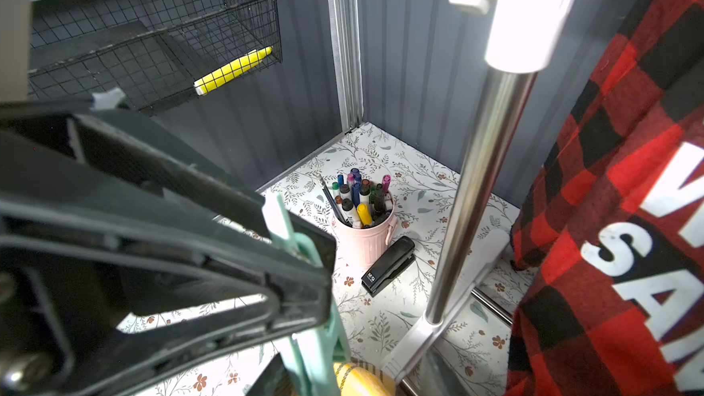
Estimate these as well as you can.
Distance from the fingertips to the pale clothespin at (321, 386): 1.9 cm.
